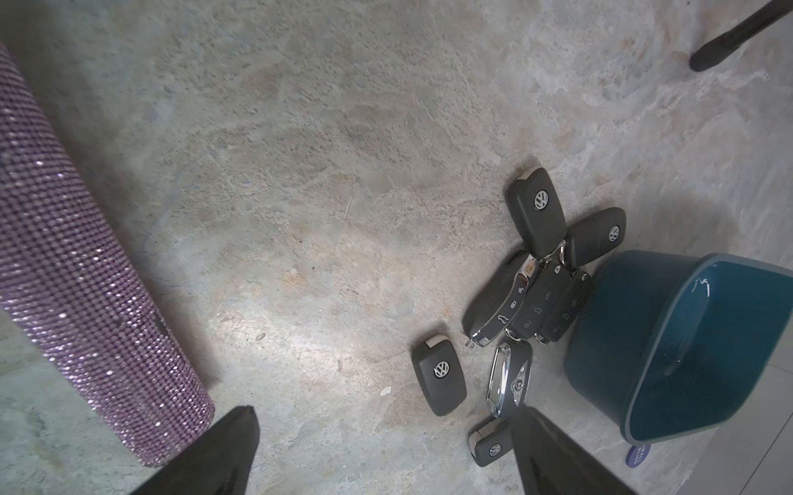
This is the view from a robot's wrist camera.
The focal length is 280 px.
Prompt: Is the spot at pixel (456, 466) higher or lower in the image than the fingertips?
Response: Lower.

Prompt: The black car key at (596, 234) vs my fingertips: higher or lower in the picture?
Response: Higher.

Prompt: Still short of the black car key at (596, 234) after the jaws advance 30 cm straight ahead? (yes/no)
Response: No.

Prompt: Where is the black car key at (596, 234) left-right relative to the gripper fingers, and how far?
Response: Right by 17.1 cm.

